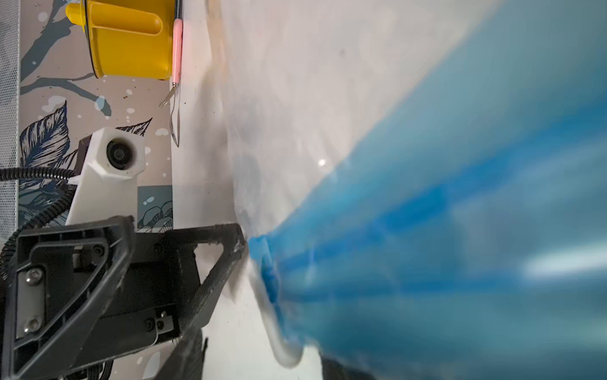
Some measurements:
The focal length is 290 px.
Camera-to-point at column 103, row 110 range in inches?
The point at column 103, row 110 sits about 21.6 inches away.
what is distance of the point at column 312, row 30 to the camera
Give it in inches.
It's roughly 3.8 inches from the lens.
Please identify which of the point at column 260, row 53 and the point at column 391, row 31 is nearest the camera.
It's the point at column 391, row 31.
